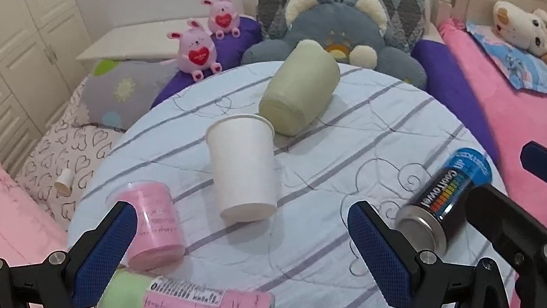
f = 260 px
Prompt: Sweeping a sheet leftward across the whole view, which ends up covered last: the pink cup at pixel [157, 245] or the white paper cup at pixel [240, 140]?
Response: The pink cup.

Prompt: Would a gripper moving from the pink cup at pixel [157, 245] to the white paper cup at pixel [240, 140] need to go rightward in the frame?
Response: Yes.

